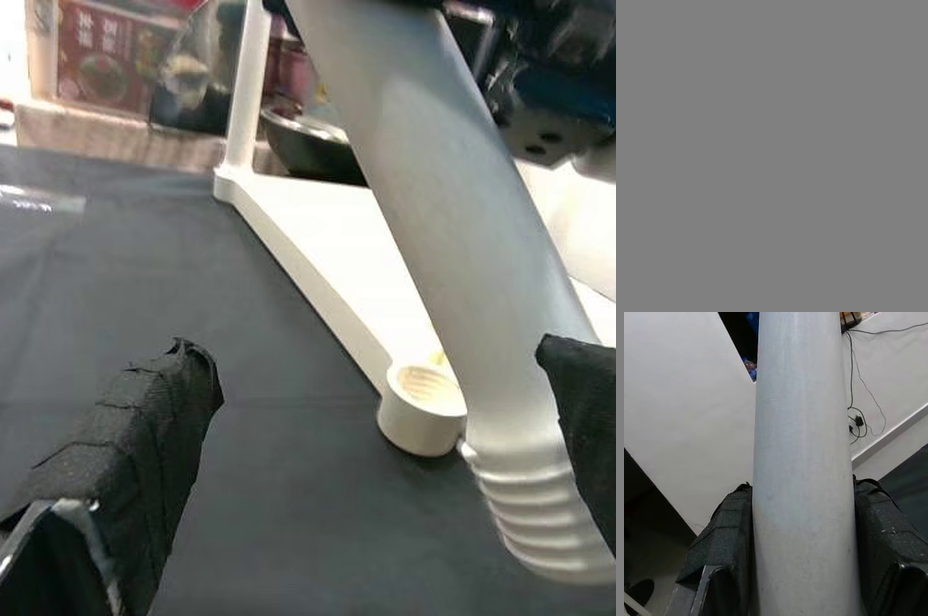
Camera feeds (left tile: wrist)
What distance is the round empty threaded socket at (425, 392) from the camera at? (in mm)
339 mm.

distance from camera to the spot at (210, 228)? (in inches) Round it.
24 in.

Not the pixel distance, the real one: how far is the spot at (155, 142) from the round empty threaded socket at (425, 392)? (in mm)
967 mm.

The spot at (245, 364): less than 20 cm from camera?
No.

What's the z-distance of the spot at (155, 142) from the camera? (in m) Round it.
1.12 m.

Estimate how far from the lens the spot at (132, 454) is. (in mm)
69 mm.

